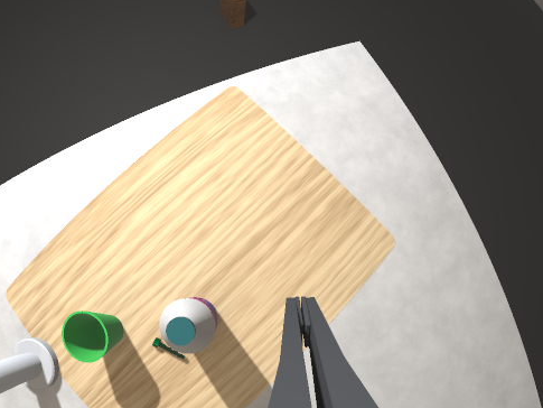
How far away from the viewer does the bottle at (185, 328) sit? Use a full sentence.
The z-distance from the camera to the bottle at (185, 328) is 31 cm.
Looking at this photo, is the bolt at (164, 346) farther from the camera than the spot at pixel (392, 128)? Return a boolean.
False
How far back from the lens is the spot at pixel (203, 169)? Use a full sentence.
The distance between the lens and the spot at pixel (203, 169) is 55 cm.
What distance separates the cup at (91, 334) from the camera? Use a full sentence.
The z-distance from the camera to the cup at (91, 334) is 43 cm.
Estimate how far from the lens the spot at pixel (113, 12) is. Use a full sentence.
The scene depth at the spot at pixel (113, 12) is 172 cm.
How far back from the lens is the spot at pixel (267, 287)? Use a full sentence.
The spot at pixel (267, 287) appears at a camera distance of 51 cm.
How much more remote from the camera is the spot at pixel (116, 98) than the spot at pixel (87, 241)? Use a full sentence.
In this image, the spot at pixel (116, 98) is behind the spot at pixel (87, 241) by roughly 107 cm.
